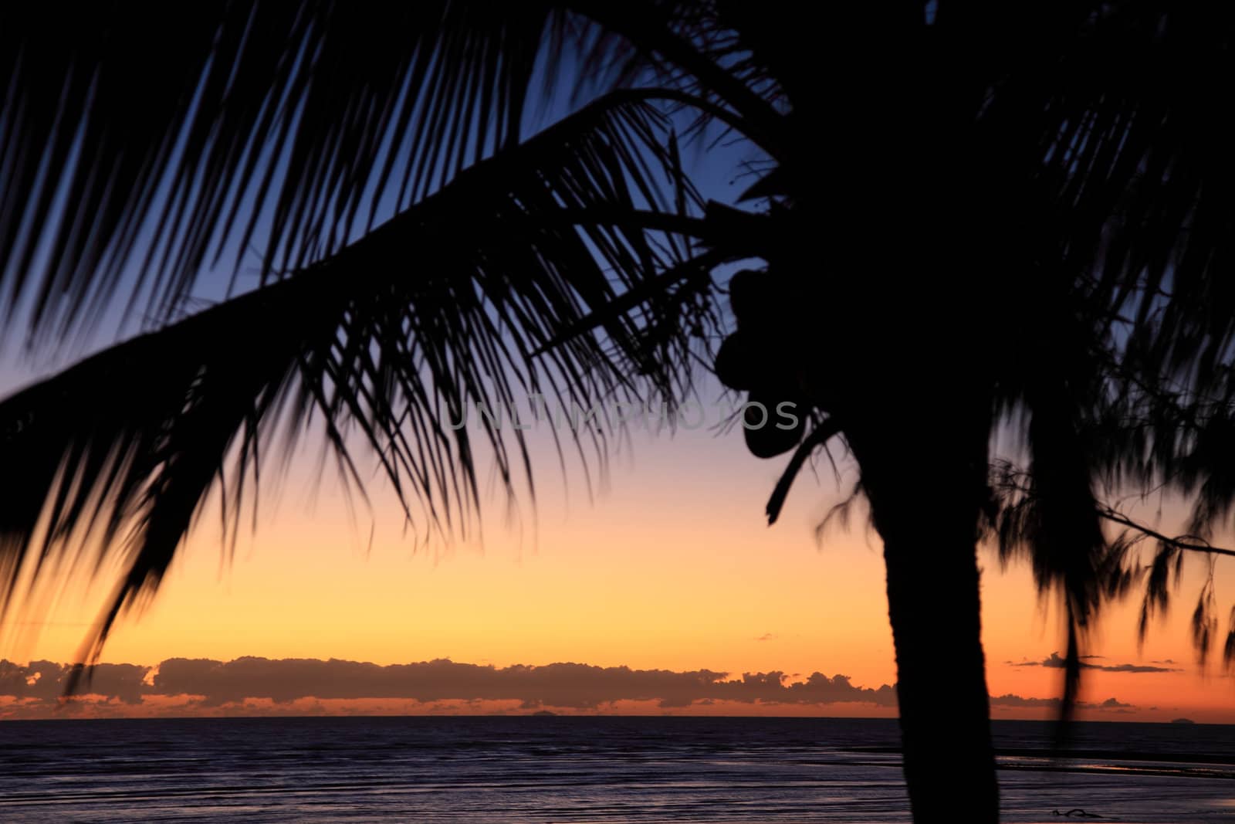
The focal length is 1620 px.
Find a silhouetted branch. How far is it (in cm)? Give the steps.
Position in the image: (798, 463)
Edge pixels: (769, 525), (831, 418)
Size in pixels = sqrt((831 - 769)^2 + (525 - 418)^2) = 124 px
Real size: about 38.0 cm
Depth = focal length * real size / size in pixels = 1620 * 38.0 / 124 = 496.5 cm
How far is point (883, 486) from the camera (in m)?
4.544
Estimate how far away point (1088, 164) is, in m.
3.584
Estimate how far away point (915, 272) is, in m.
4.273
